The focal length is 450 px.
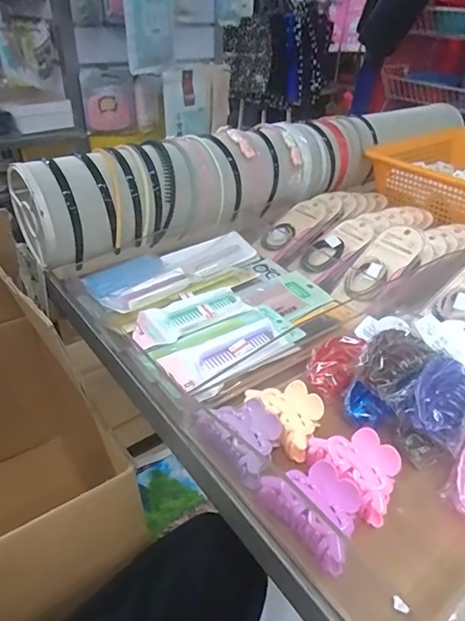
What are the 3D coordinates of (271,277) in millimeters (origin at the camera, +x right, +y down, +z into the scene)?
(55, -47, 626)

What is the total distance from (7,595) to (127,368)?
0.24 meters

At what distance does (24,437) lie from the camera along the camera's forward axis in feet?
2.73

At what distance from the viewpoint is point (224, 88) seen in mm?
1651

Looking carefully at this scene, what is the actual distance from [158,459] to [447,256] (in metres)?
0.76

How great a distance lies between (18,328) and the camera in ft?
2.34

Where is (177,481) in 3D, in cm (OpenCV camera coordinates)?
(-12.5, 38.8, 101.1)

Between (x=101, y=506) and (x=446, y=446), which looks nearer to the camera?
(x=446, y=446)

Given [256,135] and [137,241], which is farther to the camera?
[256,135]

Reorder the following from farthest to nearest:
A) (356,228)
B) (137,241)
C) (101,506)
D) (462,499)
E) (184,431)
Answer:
(356,228), (137,241), (101,506), (184,431), (462,499)

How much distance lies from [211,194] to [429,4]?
2213 mm

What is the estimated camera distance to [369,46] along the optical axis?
2439 mm

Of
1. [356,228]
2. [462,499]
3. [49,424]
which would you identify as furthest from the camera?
[49,424]

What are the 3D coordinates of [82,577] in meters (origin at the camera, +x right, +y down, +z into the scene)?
(-0.157, 0.280, 0.468)

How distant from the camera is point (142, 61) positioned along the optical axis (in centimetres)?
129.4

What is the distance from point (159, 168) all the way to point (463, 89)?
2295mm

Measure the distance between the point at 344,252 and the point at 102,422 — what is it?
1.385 ft

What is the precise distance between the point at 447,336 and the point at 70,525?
1.428 feet

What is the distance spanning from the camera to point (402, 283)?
23.48 inches

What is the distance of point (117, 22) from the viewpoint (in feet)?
4.37

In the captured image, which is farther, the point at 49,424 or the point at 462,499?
the point at 49,424

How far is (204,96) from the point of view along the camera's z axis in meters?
1.58

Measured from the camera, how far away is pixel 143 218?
63.7 cm
